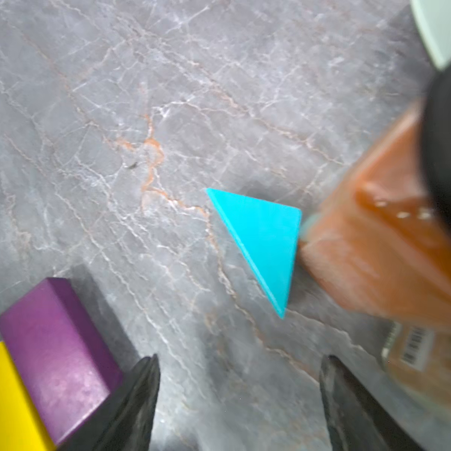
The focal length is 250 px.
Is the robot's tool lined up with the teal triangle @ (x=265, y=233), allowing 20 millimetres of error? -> no
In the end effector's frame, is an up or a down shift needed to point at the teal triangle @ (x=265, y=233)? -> up
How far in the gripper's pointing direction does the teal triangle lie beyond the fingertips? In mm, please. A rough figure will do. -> approximately 27 millimetres
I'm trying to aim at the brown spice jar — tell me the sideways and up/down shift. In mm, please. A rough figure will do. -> right: 31 millimetres, up: 60 millimetres
